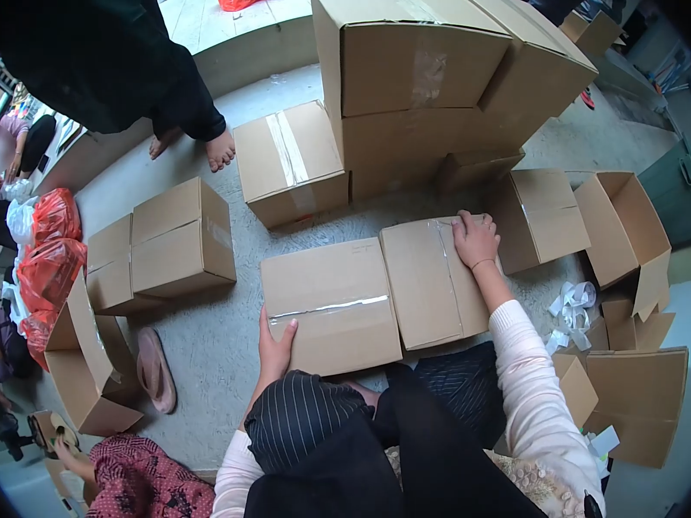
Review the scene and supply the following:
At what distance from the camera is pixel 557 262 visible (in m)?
0.650

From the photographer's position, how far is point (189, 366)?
61.2 cm

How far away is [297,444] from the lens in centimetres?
21.0

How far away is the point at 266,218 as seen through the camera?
0.600 m

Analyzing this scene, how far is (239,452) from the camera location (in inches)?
12.42

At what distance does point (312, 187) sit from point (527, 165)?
2.438ft

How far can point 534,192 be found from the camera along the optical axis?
0.503 metres

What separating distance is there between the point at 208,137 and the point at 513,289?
104.1cm

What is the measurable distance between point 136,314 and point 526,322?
3.264 ft

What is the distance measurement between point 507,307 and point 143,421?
1063 millimetres

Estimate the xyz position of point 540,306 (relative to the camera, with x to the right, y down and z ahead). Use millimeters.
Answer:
(573, 134, 616)

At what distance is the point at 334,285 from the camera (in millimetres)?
474

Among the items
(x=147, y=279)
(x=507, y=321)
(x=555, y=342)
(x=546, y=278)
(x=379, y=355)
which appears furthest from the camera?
(x=546, y=278)

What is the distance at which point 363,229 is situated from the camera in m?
0.680

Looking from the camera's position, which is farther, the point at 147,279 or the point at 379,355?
the point at 147,279

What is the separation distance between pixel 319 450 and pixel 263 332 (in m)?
0.280

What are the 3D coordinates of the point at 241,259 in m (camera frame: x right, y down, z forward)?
(-0.275, 0.000, 0.667)

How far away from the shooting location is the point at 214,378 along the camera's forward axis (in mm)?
604

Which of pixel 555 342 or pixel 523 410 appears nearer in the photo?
pixel 523 410

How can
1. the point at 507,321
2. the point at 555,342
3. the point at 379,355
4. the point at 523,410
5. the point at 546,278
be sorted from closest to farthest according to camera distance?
the point at 523,410 → the point at 507,321 → the point at 379,355 → the point at 555,342 → the point at 546,278

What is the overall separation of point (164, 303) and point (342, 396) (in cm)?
63.9

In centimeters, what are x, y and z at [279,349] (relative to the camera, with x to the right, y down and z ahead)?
(-11.5, 15.8, 43.6)

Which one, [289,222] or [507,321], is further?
[289,222]
